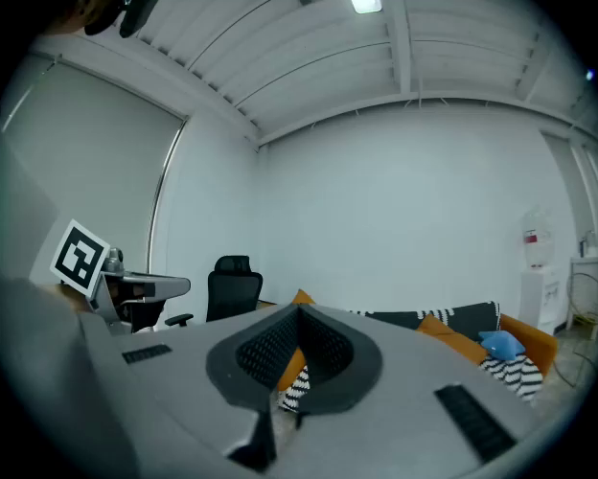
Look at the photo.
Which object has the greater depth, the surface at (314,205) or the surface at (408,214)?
The surface at (314,205), it's more distant.

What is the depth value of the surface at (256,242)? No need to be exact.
That's 1.7 metres.

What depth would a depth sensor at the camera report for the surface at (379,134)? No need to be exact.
Its depth is about 1.1 metres.

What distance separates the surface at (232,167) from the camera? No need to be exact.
Around 1.5 metres.

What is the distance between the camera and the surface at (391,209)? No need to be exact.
1.1 metres, roughly.

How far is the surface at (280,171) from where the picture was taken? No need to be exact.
The camera is 1.7 metres from the surface at (280,171).

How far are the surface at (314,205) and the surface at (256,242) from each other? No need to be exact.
Looks like 0.8 metres.

